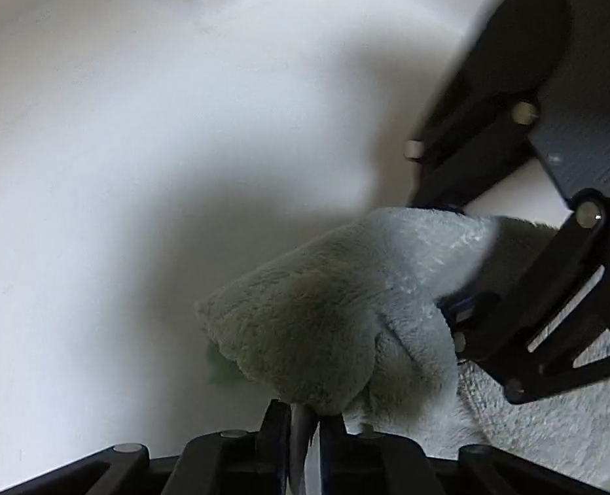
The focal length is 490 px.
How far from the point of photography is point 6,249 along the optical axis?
0.774 ft

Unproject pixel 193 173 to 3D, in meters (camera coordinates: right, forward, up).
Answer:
(-0.062, 0.267, 0.042)

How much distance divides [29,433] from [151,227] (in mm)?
122

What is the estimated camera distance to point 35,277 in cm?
22.9

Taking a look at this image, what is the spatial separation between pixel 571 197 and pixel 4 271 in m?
0.260

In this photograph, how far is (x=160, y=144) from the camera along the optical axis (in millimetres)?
276

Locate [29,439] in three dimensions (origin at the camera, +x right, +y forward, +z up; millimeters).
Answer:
(-131, 191, -87)

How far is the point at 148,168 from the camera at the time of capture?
267mm

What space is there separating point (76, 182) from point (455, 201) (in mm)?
208

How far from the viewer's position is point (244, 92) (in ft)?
0.987

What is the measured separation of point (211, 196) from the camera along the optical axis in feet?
0.854

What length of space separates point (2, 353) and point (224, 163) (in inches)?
6.22

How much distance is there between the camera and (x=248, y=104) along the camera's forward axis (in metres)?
0.296

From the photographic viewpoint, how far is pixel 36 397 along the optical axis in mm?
201

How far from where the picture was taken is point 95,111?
28.6 cm

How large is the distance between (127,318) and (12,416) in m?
0.077

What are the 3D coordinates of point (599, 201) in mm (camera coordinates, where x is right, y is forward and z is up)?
(76, 110, 14)
